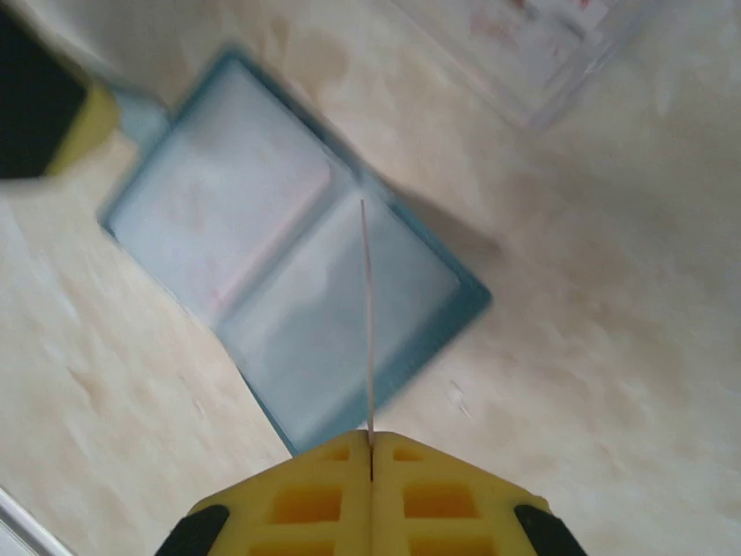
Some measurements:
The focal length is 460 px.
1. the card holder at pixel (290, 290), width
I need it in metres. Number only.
0.098
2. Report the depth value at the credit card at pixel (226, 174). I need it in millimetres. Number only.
190
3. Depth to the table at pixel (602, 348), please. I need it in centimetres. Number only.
19.3
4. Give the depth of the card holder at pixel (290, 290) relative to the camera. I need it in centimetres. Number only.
19.7
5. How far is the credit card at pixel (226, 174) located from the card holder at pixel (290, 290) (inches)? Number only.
2.2
